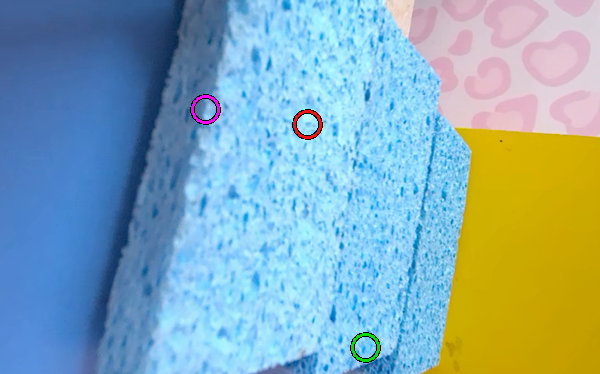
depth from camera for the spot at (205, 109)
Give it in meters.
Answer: 0.074 meters
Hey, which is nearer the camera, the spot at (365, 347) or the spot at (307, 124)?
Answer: the spot at (307, 124)
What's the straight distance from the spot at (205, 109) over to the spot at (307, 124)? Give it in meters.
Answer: 0.034 meters
